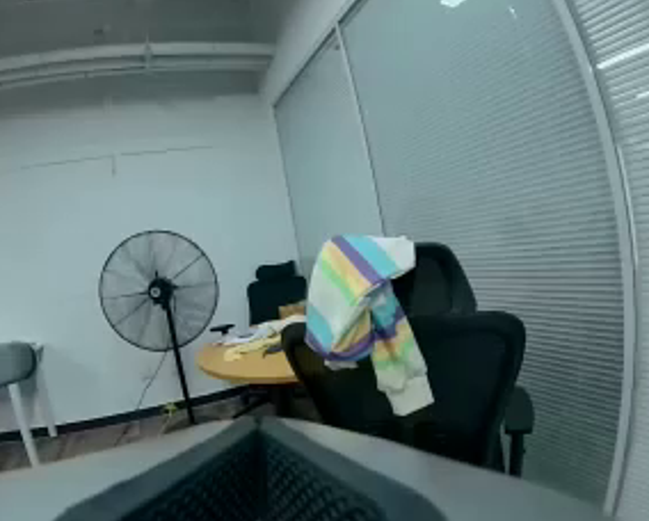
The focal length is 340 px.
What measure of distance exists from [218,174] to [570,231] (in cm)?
246.8

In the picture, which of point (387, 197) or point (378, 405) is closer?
point (378, 405)

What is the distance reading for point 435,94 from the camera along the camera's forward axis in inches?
51.65

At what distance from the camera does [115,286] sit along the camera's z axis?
1.856m

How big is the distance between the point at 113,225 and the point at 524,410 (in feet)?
8.830

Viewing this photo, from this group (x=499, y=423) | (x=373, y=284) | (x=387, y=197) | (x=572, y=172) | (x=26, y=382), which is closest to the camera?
(x=373, y=284)

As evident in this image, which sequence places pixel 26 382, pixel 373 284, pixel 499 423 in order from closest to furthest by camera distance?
pixel 373 284 → pixel 499 423 → pixel 26 382

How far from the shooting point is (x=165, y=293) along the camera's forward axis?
6.697 feet

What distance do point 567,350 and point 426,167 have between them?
2.895 ft

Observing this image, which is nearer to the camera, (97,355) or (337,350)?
(337,350)

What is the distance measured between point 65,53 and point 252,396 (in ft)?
9.340

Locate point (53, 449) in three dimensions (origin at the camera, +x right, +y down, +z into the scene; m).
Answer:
(-1.867, 1.398, 1.831)

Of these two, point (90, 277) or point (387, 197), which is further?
point (90, 277)

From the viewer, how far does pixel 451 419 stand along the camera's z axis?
2.202 ft

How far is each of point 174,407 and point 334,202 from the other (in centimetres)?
201.7

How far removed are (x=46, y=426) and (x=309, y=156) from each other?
287.5 centimetres

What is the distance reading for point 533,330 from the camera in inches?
44.61

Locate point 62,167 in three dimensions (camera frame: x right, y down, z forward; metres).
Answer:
(-1.999, -0.710, 2.127)

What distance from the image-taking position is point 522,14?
910 millimetres

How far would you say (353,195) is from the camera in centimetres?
196.7

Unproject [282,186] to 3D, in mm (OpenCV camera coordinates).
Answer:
(-364, -653, 2959)

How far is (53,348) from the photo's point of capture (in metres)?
2.071

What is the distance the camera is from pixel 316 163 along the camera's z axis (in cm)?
227.4
